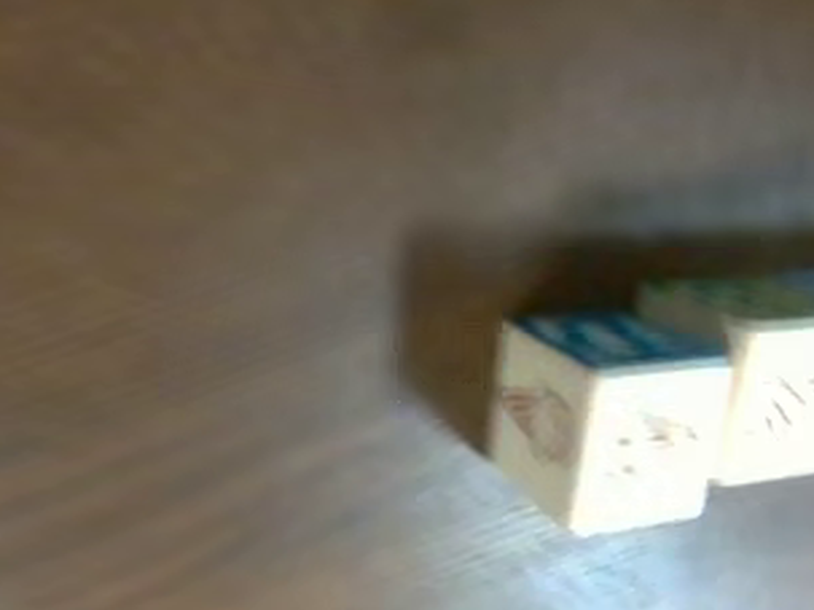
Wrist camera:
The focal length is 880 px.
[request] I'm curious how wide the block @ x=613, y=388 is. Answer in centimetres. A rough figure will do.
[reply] 4 centimetres.
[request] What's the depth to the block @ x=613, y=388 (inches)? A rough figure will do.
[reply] 6 inches.
